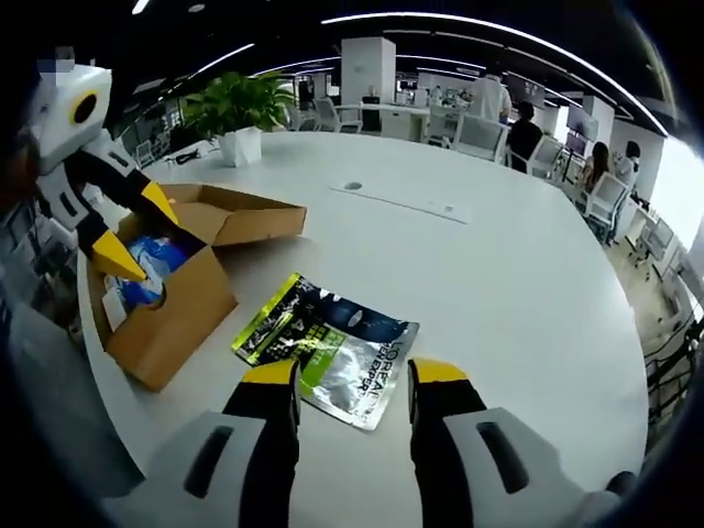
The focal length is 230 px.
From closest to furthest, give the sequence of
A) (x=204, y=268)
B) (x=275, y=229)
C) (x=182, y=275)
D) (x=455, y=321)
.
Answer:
(x=182, y=275) → (x=204, y=268) → (x=455, y=321) → (x=275, y=229)

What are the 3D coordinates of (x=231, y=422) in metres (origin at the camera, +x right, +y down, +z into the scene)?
(-0.038, 0.051, 0.052)

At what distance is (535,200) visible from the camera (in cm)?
50.7

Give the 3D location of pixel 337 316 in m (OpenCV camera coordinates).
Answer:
(-0.017, 0.059, 0.241)

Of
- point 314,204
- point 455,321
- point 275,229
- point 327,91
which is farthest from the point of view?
point 327,91

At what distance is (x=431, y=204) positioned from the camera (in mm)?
442

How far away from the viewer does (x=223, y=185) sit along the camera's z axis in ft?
1.807

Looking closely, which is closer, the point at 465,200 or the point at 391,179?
the point at 465,200

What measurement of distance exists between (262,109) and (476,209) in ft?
2.193

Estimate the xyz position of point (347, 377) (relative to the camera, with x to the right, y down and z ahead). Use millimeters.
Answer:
(-6, 106, 190)

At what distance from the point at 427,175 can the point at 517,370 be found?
51.8cm

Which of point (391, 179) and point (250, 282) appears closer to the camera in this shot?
point (250, 282)

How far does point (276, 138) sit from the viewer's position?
3.289 feet

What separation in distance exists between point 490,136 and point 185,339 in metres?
2.239

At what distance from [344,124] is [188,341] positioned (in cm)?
305.0

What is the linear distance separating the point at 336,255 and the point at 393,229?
11.0 cm

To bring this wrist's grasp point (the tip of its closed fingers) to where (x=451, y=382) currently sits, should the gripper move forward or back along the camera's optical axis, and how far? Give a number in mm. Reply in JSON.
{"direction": "back", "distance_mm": 52}

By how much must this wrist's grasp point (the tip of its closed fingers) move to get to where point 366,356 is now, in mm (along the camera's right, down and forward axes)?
(2, 36, 79)

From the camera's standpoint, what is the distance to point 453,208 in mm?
433

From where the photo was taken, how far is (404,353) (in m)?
0.208

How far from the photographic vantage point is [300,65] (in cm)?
475.7

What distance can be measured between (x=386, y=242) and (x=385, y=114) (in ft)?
10.109

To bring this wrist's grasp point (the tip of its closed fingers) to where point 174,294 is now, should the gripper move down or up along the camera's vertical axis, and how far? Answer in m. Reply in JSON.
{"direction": "up", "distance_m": 0.024}

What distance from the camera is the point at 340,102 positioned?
4903 millimetres

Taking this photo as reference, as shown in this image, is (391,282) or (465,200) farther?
(465,200)

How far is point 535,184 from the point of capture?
0.627 metres

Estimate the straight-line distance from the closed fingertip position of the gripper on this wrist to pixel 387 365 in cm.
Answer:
8.6
